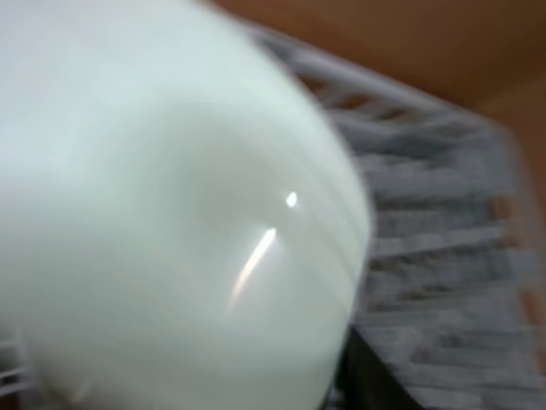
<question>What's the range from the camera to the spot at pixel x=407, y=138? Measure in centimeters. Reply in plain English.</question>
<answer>The spot at pixel x=407, y=138 sits about 36.2 centimeters away.</answer>
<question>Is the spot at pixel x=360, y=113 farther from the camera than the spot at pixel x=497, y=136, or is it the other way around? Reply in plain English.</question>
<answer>I think the spot at pixel x=497, y=136.</answer>
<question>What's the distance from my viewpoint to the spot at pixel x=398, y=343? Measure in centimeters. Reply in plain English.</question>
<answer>About 33.1 centimeters.</answer>
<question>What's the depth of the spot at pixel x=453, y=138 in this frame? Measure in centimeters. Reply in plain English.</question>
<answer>38.9 centimeters.</answer>
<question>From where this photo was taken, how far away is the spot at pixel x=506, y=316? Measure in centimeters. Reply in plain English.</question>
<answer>38.5 centimeters, roughly.</answer>
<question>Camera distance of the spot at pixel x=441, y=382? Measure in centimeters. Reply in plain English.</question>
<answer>Somewhere near 34.9 centimeters.</answer>
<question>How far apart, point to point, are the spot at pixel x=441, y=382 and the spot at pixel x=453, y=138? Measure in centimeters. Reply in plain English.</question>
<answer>The distance is about 25.0 centimeters.</answer>
